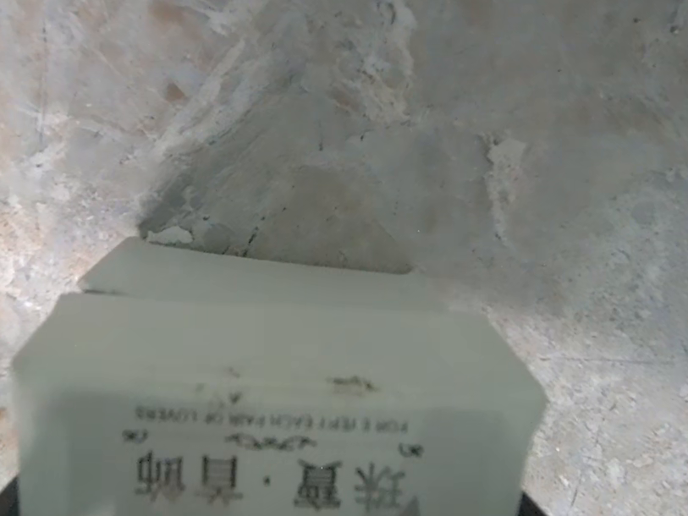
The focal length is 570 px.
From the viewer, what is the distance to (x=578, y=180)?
0.147 meters

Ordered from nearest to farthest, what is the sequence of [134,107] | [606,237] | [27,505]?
[27,505], [134,107], [606,237]

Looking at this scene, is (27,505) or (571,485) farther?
(571,485)

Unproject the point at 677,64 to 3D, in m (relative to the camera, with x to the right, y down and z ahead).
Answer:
(0.075, -0.043, 0.141)

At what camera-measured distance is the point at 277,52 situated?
131 mm

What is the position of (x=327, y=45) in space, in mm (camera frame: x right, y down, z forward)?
(-4, -47, 132)

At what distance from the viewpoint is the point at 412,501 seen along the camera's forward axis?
0.296 feet

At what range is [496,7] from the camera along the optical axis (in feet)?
0.439

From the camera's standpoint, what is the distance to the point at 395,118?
0.454 ft

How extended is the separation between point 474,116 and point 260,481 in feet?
0.304

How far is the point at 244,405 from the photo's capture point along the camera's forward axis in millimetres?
83

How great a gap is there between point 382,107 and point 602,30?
5.2 cm

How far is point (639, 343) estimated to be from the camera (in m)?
0.159

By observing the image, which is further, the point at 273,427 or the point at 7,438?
the point at 7,438

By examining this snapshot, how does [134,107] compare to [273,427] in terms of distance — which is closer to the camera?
[273,427]

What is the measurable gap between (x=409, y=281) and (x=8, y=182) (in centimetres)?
10.4

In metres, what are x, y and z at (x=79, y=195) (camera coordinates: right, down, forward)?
(-0.067, -0.015, 0.135)

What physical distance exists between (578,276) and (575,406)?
0.104ft

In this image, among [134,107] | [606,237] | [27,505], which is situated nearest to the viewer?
[27,505]

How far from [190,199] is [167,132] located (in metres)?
0.017

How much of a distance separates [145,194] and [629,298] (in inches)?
4.78

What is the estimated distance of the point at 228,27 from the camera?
0.422 feet

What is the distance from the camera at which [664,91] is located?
0.469 ft
